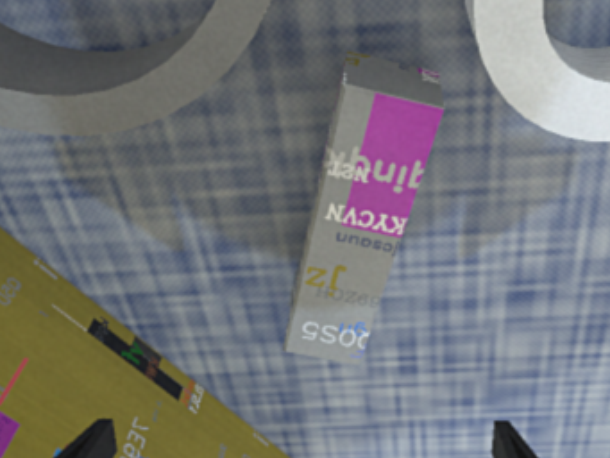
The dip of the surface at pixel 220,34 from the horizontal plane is 0°.
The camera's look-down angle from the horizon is 56°.
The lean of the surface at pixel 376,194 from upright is 90°.
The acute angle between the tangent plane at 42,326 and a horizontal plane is 90°.
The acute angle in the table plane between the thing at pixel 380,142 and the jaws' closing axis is 77°.
